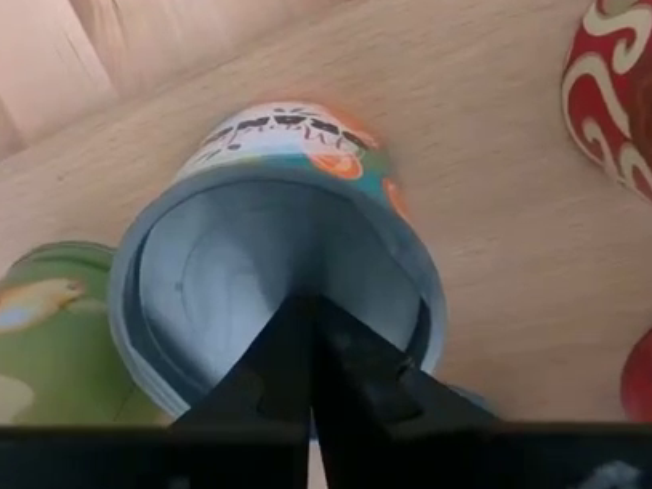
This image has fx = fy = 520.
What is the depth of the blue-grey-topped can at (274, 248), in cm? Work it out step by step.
Actual size ≈ 5.9 cm
Opposite edges: (110, 278), (408, 225)
Apparent size = √((408 − 110)² + (278 − 225)²) = 303 px
Depth = focal length × actual size ÷ apparent size = 520 × 5.9 ÷ 303 = 10.1 cm
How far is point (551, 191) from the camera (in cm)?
14.5
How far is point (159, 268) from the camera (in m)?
0.106
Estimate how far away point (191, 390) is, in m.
0.107
